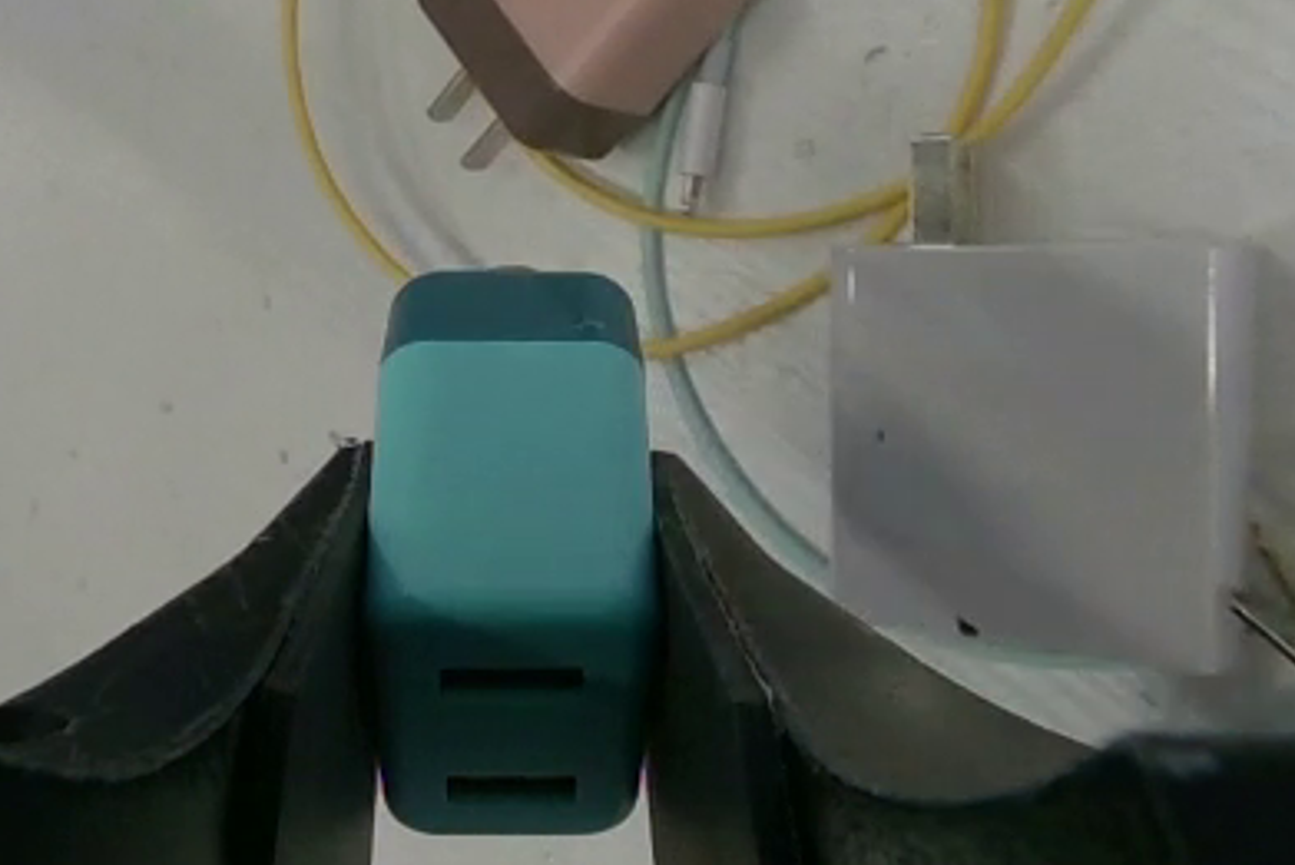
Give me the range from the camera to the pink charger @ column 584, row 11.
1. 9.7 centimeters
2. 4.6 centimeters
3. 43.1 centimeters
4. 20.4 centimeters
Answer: 4. 20.4 centimeters
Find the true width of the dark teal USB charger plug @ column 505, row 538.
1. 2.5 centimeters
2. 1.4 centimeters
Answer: 1. 2.5 centimeters
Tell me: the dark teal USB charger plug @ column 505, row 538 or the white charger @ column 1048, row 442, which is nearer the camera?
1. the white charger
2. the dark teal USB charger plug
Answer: 2. the dark teal USB charger plug
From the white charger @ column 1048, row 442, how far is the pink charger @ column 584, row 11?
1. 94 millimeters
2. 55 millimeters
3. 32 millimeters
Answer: 1. 94 millimeters
